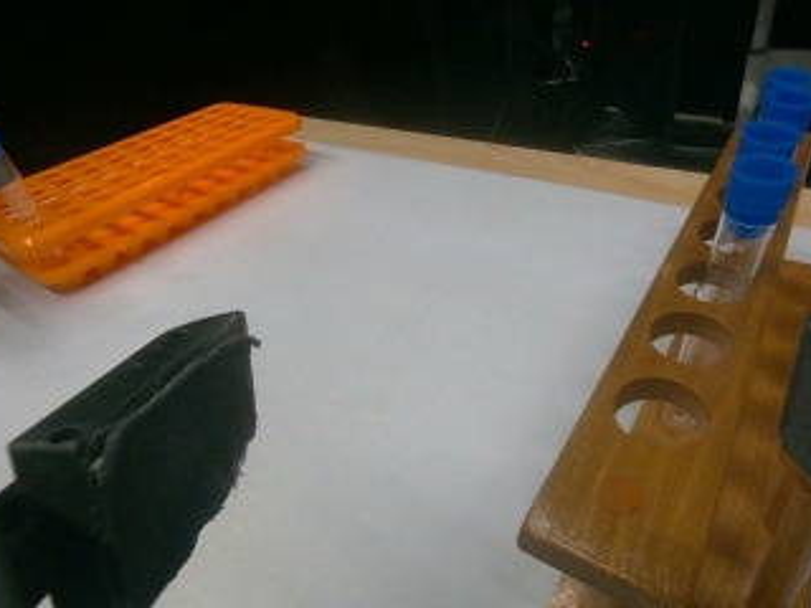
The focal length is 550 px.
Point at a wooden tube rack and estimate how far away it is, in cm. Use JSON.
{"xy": [680, 518], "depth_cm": 11.3}
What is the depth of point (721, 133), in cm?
197.3
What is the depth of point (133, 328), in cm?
34.0
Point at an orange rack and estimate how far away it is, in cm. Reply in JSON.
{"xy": [130, 196], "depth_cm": 39.4}
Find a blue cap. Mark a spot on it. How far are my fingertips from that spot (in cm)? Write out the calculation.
Where the fingertips would meet: at (503, 335), depth ~ 11.2 cm
Blue cap: at (764, 173), depth ~ 15.1 cm
Forward = object depth - fingertip depth = 15.1 - 11.2 = 3.9 cm
Right of the fingertips ~ 7.5 cm
Down from the fingertips ~ -4.2 cm
Straight-line distance = sqrt(forward**2 + right**2 + down**2) = sqrt(3.9**2 + 7.5**2 + (-4.2)**2) = 9.4 cm
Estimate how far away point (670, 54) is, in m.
1.531
